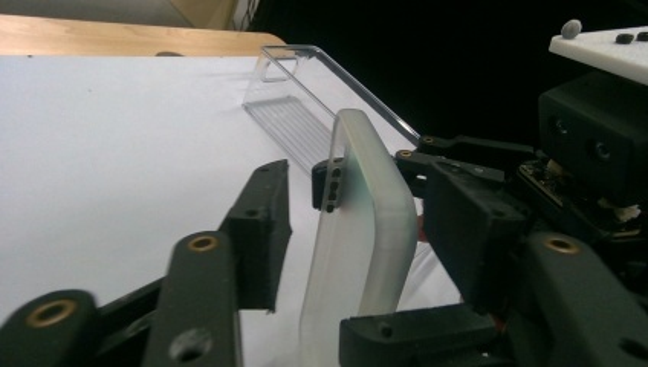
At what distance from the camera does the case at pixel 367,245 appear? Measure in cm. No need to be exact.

10 cm.

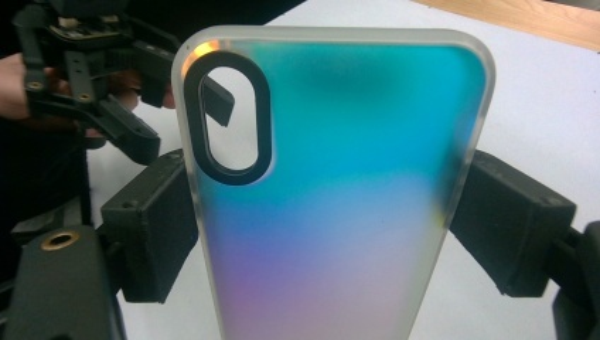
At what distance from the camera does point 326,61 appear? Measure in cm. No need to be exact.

7 cm.

